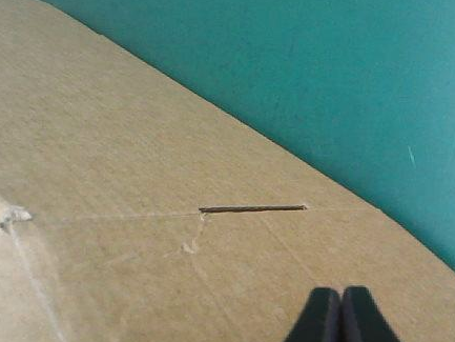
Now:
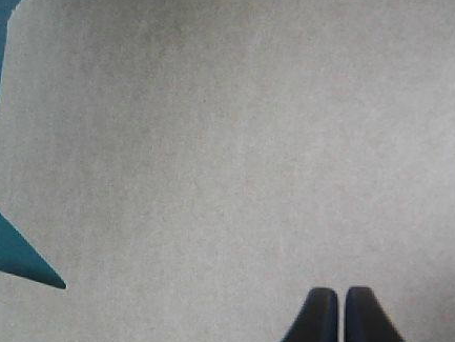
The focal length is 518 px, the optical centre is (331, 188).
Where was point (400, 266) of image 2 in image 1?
out of view
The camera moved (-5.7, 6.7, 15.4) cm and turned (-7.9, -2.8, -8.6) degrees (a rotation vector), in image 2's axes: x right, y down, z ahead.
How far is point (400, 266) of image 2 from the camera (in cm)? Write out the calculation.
Match in image 1: out of view, so can't triangulate
Estimated depth ≈ 16.7 cm
